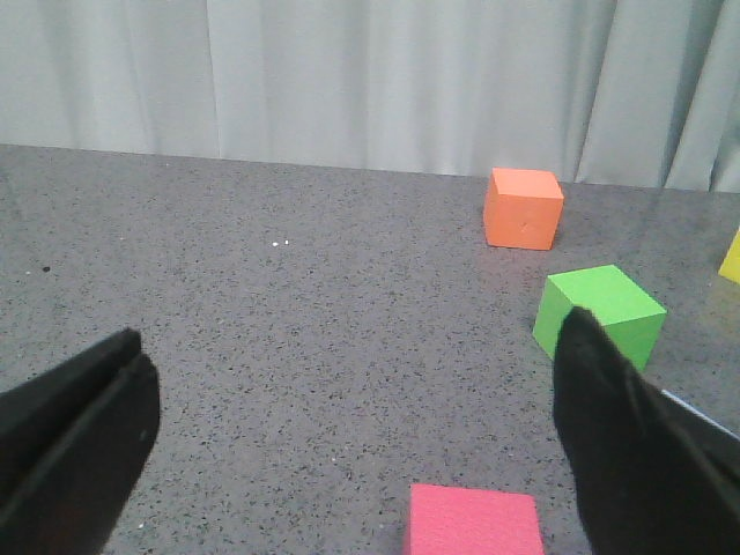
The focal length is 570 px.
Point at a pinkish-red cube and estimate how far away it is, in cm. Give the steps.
Pixel: (476, 520)
Edge pixels: (408, 519), (538, 519)
Size in pixels = 538 - 408 = 130 px
True size ≈ 6.1 cm
Distance from the camera = focal length · true size / size in pixels = 570 · 6.1 / 130 = 26.7 cm
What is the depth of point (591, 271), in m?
0.44
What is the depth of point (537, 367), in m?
0.44
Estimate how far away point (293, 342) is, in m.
0.45
